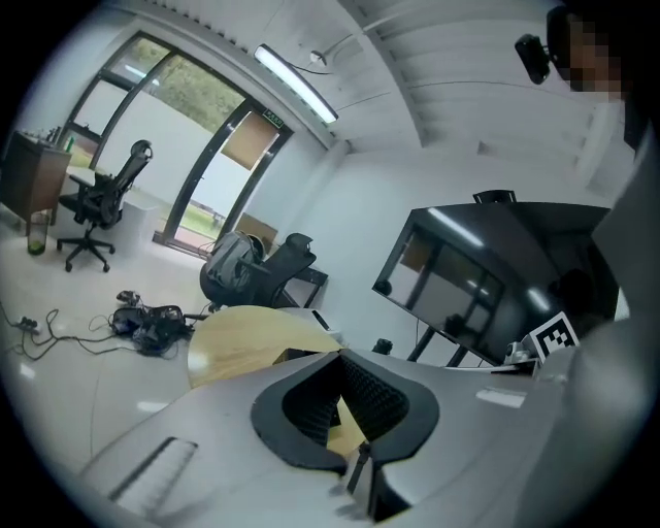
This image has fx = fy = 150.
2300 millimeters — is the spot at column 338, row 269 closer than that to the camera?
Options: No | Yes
Yes
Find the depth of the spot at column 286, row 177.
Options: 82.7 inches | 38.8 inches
82.7 inches
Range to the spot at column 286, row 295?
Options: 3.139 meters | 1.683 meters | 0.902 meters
1.683 meters
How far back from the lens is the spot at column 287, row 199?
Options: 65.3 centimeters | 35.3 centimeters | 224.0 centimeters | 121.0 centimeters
224.0 centimeters
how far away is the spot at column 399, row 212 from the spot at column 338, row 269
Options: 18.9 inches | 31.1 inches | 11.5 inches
31.1 inches
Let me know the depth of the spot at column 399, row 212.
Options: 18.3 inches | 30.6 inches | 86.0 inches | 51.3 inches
51.3 inches
